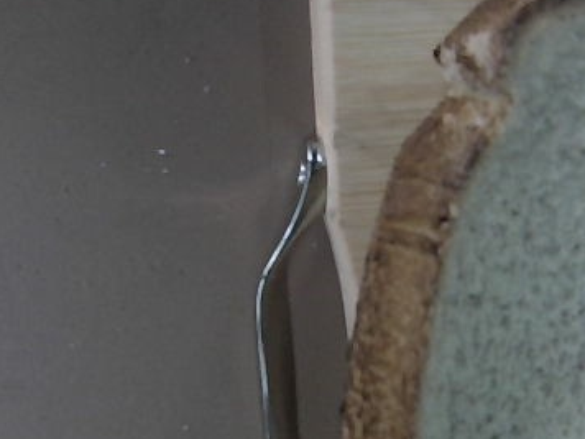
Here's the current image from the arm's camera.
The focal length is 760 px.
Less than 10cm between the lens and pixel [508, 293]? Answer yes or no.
no
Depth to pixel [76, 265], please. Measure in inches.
7.5in
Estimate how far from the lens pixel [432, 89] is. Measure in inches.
6.9in
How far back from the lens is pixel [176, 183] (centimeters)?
18.9cm
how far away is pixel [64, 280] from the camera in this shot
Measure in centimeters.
19.1cm
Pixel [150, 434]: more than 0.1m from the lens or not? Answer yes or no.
yes
